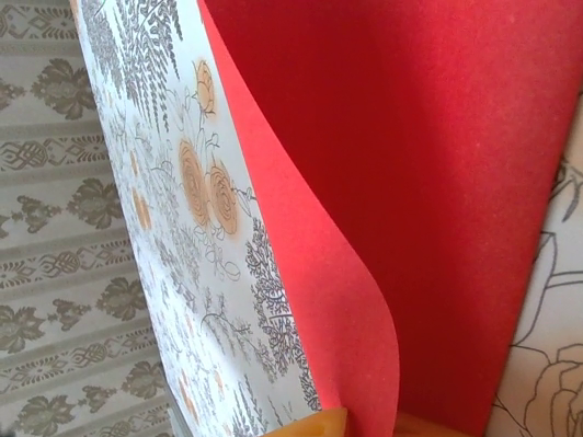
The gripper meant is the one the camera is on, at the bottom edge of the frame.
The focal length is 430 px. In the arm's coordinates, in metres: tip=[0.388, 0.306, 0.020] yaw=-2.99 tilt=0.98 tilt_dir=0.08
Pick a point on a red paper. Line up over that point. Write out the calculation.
Red paper: at (438, 163)
Going straight down, the gripper lands at: (391, 409)
Offset right in the image ≈ 0.014 m
Offset up in the image ≈ 0.057 m
Image right, in the arm's axes = (cos(yaw), sin(yaw)) = (cos(-2.99), sin(-2.99)) = (-0.989, -0.151)
Image up, in the arm's axes = (-sin(yaw), cos(yaw)) = (0.151, -0.989)
Move = offset right · image right + offset up · image up = 0.014 · (-0.989, -0.151) + 0.057 · (0.151, -0.989) = (-0.005, -0.058) m
Goal = tip + move = (0.388, 0.306) + (-0.005, -0.058) = (0.383, 0.248) m
Length of the move = √((-0.005)² + (-0.058)²) = 0.058 m
Lined up before the move (within 0.02 m)? 0.058 ≥ 0.02, so no
